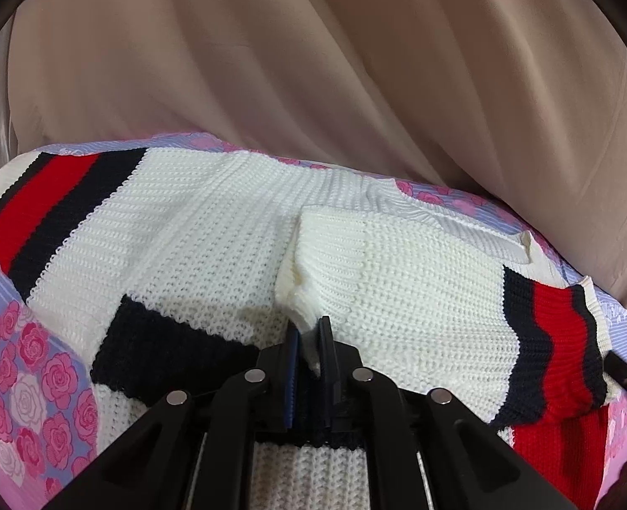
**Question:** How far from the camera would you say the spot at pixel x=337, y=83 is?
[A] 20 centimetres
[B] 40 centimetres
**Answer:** [A] 20 centimetres

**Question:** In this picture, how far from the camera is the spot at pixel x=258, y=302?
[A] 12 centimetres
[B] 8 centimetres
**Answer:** [A] 12 centimetres

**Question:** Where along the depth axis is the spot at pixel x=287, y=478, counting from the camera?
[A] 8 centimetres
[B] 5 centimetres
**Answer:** [A] 8 centimetres

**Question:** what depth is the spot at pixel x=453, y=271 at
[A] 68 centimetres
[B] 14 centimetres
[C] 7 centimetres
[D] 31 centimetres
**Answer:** [B] 14 centimetres

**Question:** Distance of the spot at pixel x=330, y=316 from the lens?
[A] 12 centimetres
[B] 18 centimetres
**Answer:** [A] 12 centimetres

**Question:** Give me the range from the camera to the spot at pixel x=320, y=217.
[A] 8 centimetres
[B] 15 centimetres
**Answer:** [B] 15 centimetres

